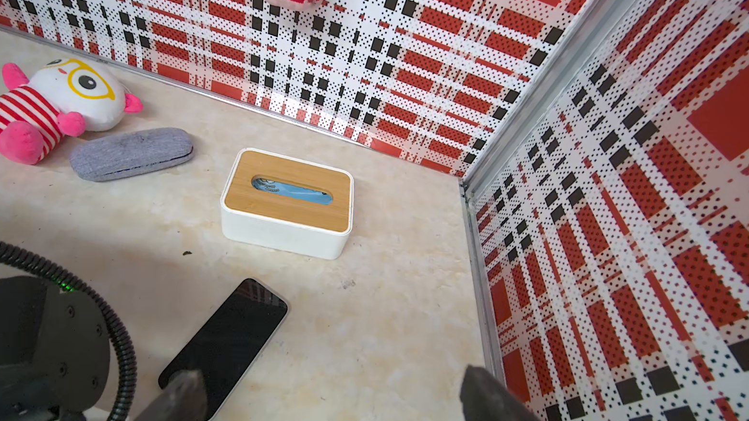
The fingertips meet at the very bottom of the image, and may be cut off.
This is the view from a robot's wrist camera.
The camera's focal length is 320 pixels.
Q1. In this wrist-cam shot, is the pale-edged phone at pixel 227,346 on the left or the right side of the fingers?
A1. Left

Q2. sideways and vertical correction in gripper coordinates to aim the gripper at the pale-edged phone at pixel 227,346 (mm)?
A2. 117 mm to the left; 200 mm down

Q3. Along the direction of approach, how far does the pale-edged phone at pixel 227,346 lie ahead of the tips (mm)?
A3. Around 202 mm

